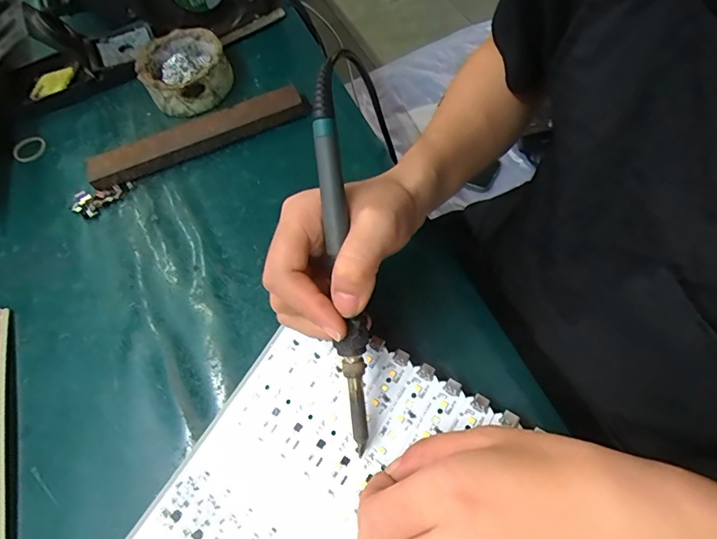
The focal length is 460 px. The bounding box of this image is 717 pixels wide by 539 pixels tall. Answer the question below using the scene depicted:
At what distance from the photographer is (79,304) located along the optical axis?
0.357 metres

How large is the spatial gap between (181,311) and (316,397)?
12.8 centimetres

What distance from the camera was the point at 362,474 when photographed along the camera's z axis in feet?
0.832

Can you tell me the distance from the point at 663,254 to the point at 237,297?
0.269 metres

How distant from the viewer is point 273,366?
0.956 ft

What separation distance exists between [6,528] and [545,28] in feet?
1.465

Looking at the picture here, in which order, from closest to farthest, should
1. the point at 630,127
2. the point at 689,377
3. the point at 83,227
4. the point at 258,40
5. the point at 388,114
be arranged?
1. the point at 630,127
2. the point at 689,377
3. the point at 83,227
4. the point at 258,40
5. the point at 388,114

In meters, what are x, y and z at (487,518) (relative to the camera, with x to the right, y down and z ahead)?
(0.048, 0.093, 0.172)

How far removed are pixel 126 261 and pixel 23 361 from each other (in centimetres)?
9.8

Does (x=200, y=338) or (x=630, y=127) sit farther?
(x=200, y=338)

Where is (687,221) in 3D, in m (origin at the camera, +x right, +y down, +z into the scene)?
(0.160, -0.024, 0.224)

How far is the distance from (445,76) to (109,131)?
2.378ft

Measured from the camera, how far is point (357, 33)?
190.6cm

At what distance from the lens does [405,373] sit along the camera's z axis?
27.2 centimetres

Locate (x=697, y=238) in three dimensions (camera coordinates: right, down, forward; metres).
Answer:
(0.164, -0.015, 0.222)

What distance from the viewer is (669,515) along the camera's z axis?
165 mm

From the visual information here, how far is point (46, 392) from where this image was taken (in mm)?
317

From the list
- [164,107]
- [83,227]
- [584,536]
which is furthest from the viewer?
[164,107]

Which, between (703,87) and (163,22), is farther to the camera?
(163,22)

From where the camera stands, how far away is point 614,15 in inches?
8.52

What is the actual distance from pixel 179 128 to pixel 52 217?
137mm

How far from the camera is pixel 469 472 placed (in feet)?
0.598
